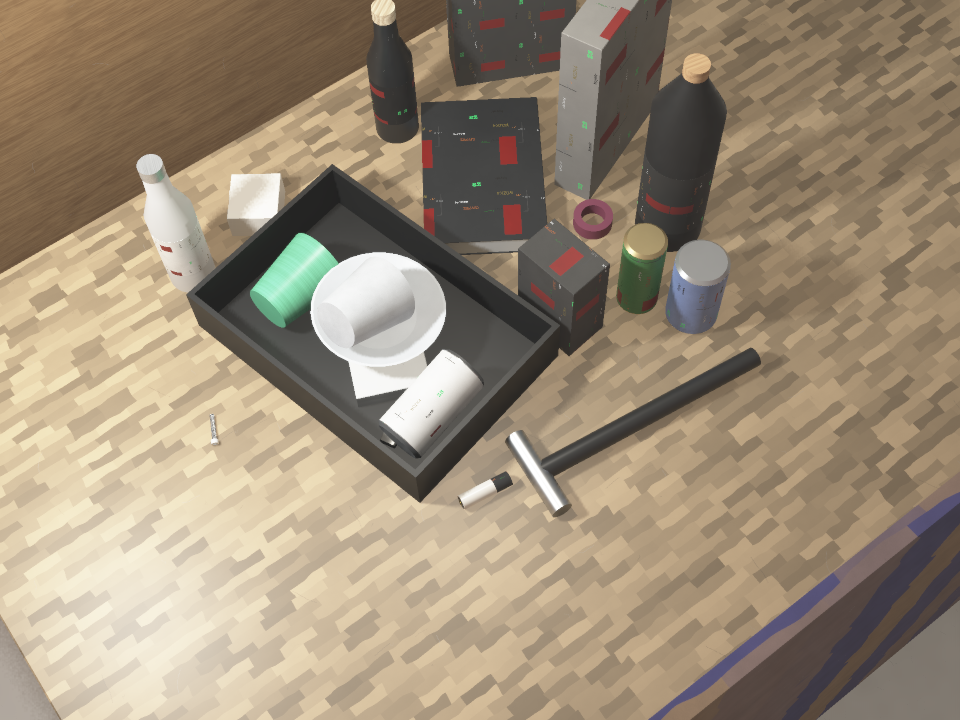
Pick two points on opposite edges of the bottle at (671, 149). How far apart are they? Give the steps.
Physical size ≈ 8.5 cm
Edges: (646, 144), (716, 159)
Size in pixels = √((716 − 646)² + (159 − 144)²) = 72 px
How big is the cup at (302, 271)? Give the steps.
Physical size ≈ 11.2 cm
Edges: (266, 316), (323, 246)
Size in pixels = √((323 − 266)² + (316 − 246)²) = 90 px
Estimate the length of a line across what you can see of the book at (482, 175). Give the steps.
Physical size ≈ 15.8 cm
Edges: (423, 179), (542, 173)
Size in pixels = √((542 − 423)² + (179 − 173)²) = 119 px
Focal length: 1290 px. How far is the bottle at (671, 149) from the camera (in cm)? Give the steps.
Depth = focal length × physical size / size in pixels = 1290 × 8.5 / 72 = 152.3 cm
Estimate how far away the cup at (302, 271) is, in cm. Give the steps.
Depth = focal length × physical size / size in pixels = 1290 × 11.2 / 90 = 160.5 cm
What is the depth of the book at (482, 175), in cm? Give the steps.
Depth = focal length × physical size / size in pixels = 1290 × 15.8 / 119 = 171.3 cm
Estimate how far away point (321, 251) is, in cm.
159.7
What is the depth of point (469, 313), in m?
1.647
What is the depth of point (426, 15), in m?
2.162
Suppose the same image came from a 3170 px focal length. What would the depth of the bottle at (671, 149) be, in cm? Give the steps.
Depth = focal length × physical size / size in pixels = 3170 × 8.5 / 72 = 374.2 cm
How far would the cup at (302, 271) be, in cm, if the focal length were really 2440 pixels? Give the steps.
Depth = focal length × physical size / size in pixels = 2440 × 11.2 / 90 = 303.6 cm
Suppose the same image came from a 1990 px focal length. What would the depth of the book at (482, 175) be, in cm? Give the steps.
Depth = focal length × physical size / size in pixels = 1990 × 15.8 / 119 = 264.2 cm
